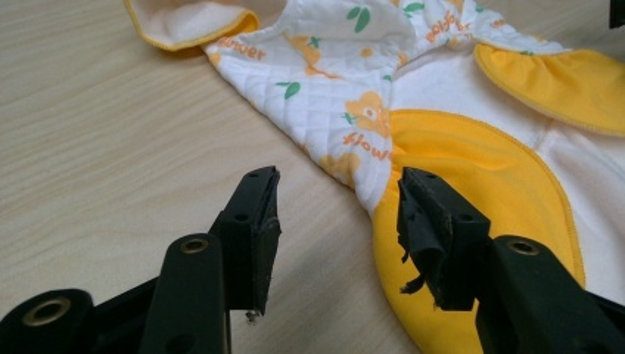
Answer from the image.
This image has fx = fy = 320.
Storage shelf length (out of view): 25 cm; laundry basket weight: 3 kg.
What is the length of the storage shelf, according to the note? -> The storage shelf is 25 cm long.
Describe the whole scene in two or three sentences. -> A white and yellow cloth item, partly quilted and printed with orange flowers, green leaves and lettering, lies on a pale wood-grain surface. Two black gripper fingers with worn, ragged inner edges reach in from the bottom of the view, and one of them is in front of a yellow part of the cloth.
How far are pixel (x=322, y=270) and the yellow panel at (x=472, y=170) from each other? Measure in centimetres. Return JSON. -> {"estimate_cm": 7.8}
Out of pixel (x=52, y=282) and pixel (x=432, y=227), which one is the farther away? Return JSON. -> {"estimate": "pixel (x=52, y=282)"}
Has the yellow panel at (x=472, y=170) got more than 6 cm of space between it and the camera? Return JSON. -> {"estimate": true}
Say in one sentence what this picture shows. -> A black two-fingered gripper is held over a white and yellow flower-patterned cloth item on a light wood-grain surface.
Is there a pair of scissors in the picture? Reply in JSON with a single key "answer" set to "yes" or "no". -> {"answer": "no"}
